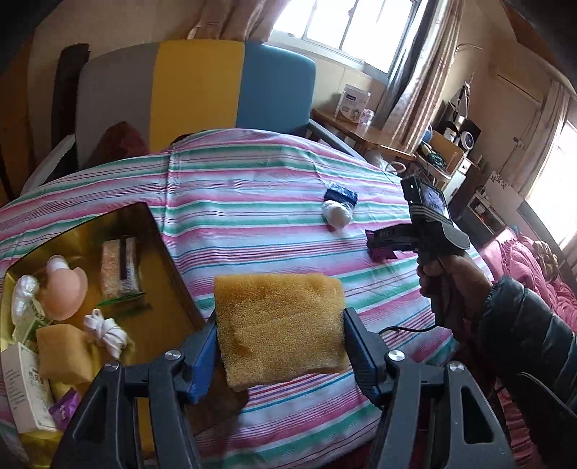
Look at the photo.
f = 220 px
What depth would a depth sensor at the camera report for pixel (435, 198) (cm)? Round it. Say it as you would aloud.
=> twenty-seven centimetres
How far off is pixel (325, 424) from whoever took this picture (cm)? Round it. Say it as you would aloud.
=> eighteen centimetres
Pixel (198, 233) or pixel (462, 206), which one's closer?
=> pixel (198, 233)
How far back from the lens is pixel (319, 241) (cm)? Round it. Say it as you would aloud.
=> thirty-seven centimetres
